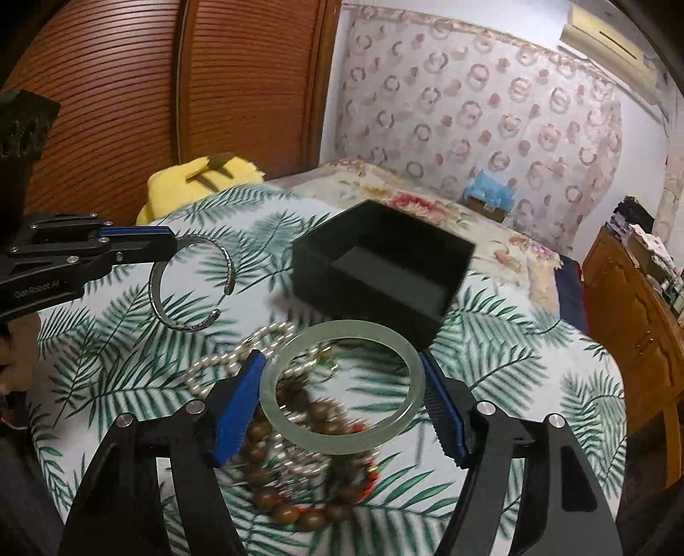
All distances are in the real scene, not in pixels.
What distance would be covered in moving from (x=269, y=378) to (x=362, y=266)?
186 millimetres

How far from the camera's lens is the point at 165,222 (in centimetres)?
31.6

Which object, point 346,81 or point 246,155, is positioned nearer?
point 246,155

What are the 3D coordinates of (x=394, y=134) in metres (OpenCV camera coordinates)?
(0.428, -1.219, 1.810)

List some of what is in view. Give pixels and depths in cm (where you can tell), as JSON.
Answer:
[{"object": "silver cuff", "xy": [193, 291], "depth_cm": 22.6}, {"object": "black box", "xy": [385, 265], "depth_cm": 28.2}, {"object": "jade bangle", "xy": [274, 411]}, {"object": "pearl strand", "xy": [222, 364]}]

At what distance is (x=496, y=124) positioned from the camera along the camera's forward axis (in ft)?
4.48

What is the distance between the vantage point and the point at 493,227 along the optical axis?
1.10 metres

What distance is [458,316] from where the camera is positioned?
0.24 m

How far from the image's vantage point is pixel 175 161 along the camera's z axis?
71.4cm

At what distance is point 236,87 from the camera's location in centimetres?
71.5

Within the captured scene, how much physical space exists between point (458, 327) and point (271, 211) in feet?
0.93

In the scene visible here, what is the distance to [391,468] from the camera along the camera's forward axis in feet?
0.44

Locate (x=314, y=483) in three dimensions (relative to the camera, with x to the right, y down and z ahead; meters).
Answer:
(-0.015, 0.115, 0.124)

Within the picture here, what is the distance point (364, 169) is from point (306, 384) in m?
1.36

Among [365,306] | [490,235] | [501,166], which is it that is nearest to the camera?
[365,306]

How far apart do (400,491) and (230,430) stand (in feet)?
0.39

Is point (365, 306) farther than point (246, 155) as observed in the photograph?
No

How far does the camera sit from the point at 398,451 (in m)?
0.14
